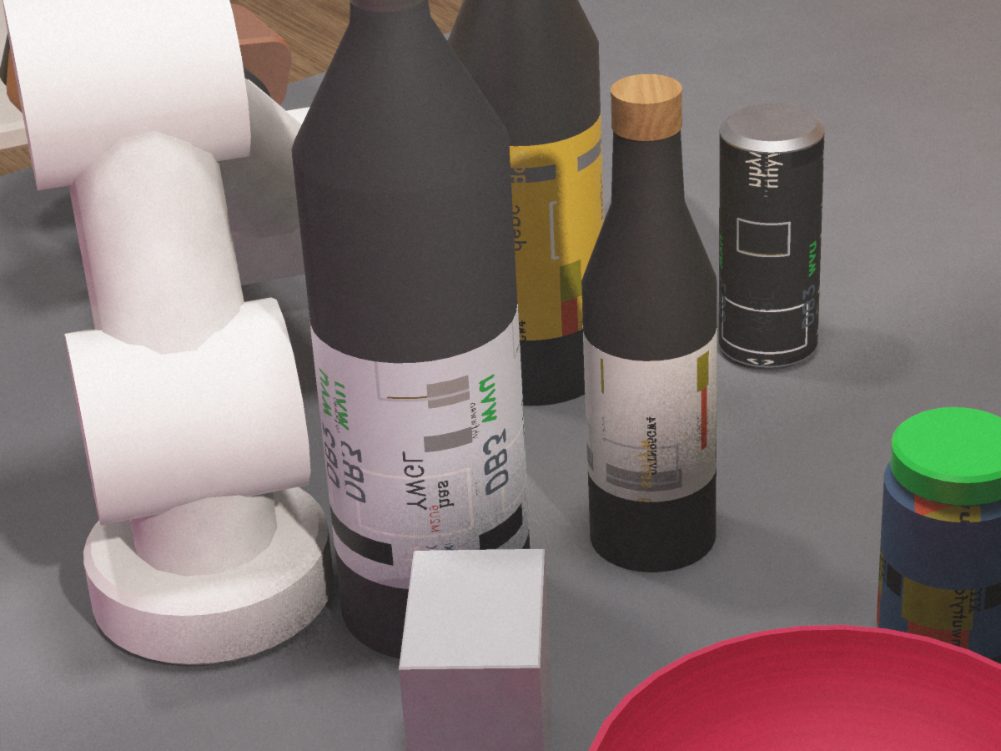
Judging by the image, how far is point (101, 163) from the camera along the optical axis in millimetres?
928

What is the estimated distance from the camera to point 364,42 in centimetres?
84.7

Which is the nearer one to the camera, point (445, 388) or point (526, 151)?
point (445, 388)

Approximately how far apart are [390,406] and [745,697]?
0.612ft

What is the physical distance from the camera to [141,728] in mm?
941

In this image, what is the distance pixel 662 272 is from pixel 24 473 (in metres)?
0.368

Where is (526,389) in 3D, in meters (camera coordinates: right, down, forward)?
(0.014, 0.007, 1.139)

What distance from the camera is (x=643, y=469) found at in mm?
987

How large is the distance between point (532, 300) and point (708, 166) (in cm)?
29.9

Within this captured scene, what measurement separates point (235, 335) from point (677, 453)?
20.5 cm

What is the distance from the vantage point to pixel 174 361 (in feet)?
3.051

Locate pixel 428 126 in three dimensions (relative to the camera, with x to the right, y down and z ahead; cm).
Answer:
(-2.8, -9.6, 84.8)

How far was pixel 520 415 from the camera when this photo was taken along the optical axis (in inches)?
37.15

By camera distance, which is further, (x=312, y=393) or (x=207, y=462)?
(x=312, y=393)

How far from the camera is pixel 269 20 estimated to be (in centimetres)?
365.5

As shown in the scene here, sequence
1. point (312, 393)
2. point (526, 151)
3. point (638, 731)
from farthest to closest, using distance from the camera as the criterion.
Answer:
point (312, 393) > point (526, 151) > point (638, 731)

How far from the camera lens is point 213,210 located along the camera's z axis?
0.945m
